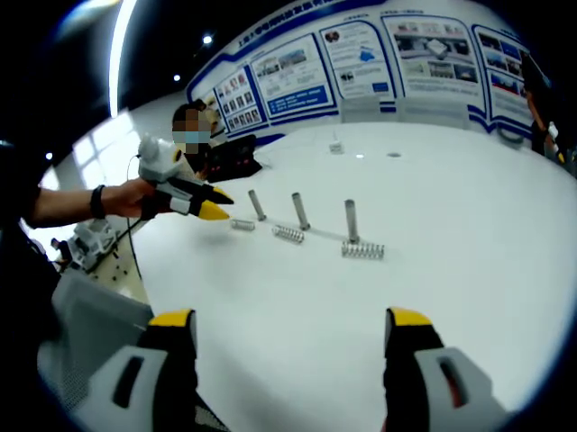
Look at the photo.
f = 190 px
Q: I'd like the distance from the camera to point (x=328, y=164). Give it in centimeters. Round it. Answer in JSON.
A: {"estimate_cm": 48}
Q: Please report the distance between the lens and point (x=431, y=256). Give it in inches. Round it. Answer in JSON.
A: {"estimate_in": 7}
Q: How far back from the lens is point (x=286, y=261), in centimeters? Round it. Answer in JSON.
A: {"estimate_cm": 24}
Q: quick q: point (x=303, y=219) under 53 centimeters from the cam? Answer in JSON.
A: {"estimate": true}
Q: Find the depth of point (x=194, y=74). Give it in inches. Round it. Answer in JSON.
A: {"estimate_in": 110}
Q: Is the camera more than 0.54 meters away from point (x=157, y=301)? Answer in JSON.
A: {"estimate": false}
